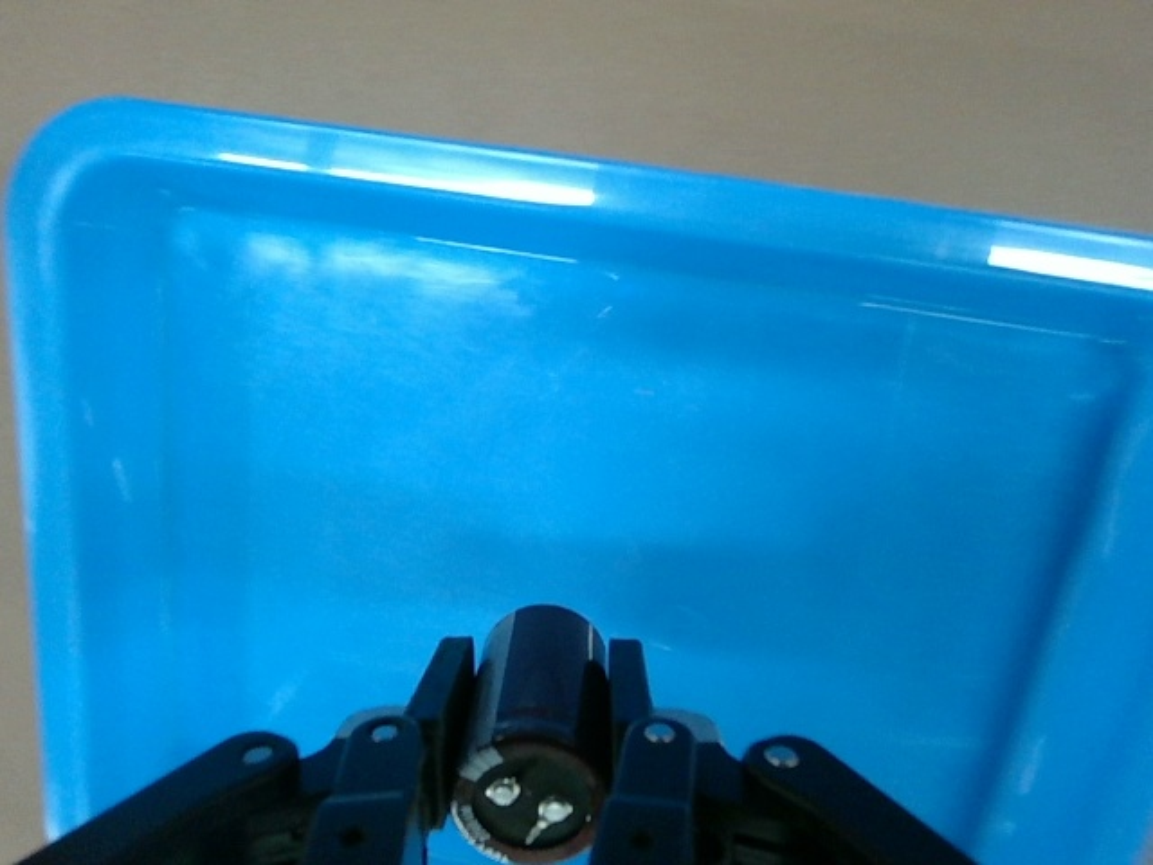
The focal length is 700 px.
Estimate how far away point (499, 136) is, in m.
0.194
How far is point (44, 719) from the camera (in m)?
0.220
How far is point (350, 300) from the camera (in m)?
0.206
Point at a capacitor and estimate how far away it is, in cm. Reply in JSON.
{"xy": [537, 743], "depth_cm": 11.6}
